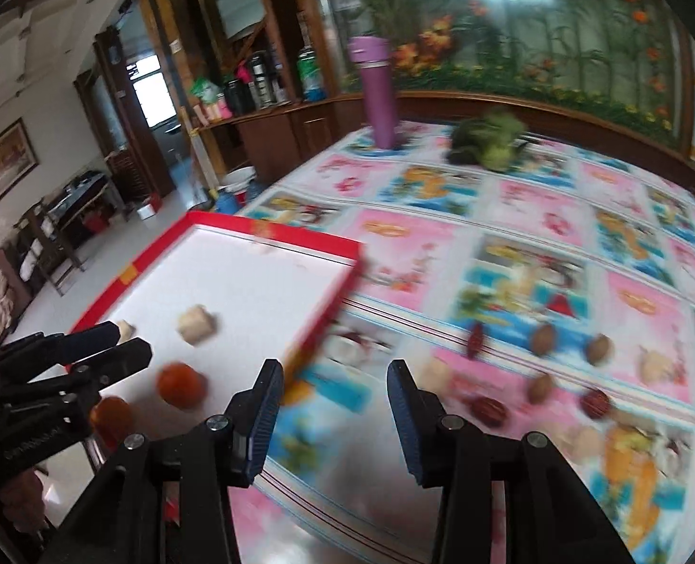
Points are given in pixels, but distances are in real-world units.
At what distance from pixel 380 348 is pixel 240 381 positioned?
10.7 cm

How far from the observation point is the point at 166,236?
32.8 cm

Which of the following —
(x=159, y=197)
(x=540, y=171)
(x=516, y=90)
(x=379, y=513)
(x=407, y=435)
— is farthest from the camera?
(x=159, y=197)

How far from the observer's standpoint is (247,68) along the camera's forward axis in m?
1.42

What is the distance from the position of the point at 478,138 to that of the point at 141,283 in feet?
1.61

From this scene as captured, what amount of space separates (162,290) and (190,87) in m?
1.99

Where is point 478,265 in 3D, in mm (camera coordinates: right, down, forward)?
(121, -15, 252)

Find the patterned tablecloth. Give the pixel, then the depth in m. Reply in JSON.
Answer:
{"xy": [528, 216], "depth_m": 0.293}

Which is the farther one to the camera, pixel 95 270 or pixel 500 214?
pixel 95 270

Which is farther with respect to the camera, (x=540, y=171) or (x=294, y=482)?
(x=540, y=171)

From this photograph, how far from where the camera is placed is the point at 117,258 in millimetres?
2133

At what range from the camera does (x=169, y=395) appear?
167 mm

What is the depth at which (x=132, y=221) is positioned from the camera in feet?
8.94

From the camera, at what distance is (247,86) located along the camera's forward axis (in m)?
1.38

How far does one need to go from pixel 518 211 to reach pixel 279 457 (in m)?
0.35

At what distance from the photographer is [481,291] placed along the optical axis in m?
0.23

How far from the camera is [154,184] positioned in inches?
113.04

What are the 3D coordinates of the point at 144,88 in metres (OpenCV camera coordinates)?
(-3.287, -3.250, 3.164)
